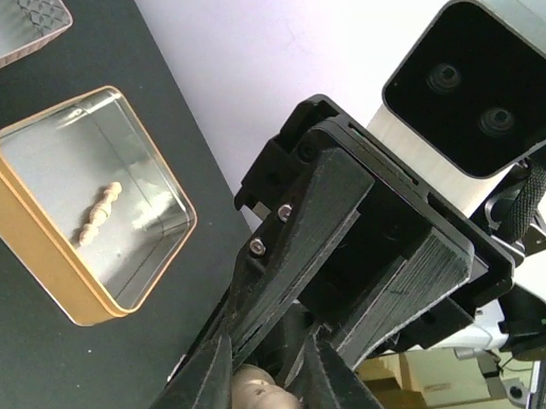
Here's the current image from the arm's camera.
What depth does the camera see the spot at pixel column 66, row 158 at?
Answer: 420 mm
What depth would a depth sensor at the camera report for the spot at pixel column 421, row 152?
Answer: 157 mm
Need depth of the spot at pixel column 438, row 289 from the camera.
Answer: 125 mm
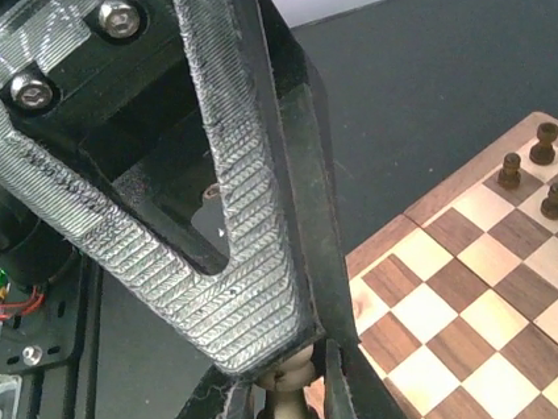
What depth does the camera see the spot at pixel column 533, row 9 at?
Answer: 508 mm
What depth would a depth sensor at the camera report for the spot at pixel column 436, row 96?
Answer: 471 mm
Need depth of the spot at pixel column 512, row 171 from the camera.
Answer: 359 mm
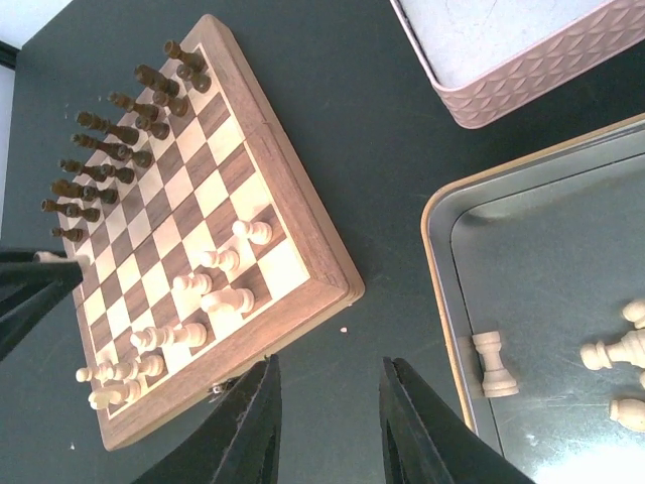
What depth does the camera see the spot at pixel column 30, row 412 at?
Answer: 484 mm
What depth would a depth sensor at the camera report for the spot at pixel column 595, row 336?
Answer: 185 mm
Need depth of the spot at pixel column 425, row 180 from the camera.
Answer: 244 mm
